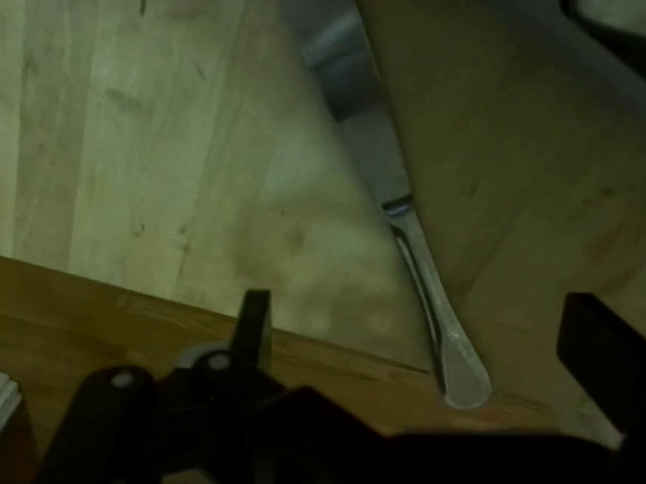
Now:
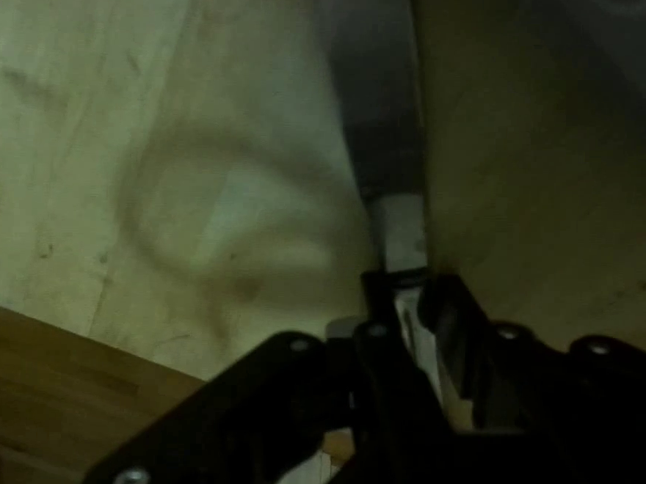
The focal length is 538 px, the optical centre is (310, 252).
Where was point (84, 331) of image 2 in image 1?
[169, 294]
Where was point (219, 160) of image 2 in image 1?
[267, 137]
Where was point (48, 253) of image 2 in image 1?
[141, 231]
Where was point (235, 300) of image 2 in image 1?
[288, 251]
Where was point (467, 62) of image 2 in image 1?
[441, 38]
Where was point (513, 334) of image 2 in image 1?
on the gripper
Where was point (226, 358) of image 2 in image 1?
[284, 303]
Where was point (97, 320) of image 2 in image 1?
[179, 283]
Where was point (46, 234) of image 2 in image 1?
[139, 215]
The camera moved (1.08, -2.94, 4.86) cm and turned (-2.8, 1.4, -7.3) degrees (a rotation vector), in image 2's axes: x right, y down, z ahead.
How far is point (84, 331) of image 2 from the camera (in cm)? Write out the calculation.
Match in image 1: (169, 294)
Lens distortion: small
Corrected for the turn = (169, 294) rotated by (2.8, -1.4, 7.3) degrees = (153, 249)
Disparity in y = 249 − 331 = -82 px
Pixels from centre = 249 − 252 = -3 px
Depth = (focal length × move down − pixels from centre × move ahead) / disparity = (538 × (-2.94) − (-3) × 4.86) / (-82) = (-1581.72 − (-14.58)) / (-82) = -1567.14 / (-82) = 19.1 cm
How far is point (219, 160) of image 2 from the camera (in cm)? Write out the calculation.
Match in image 1: (267, 137)
Lens distortion: small
Corrected for the turn = (267, 137) rotated by (2.8, -1.4, 7.3) degrees = (270, 104)
Disparity in y = 104 − 160 = -56 px
Pixels from centre = 104 − 252 = -148 px
Depth = (focal length × move down − pixels from centre × move ahead) / disparity = (538 × (-2.94) − (-148) × 4.86) / (-56) = (-1581.72 − (-719.28)) / (-56) = -862.44 / (-56) = 15.4 cm
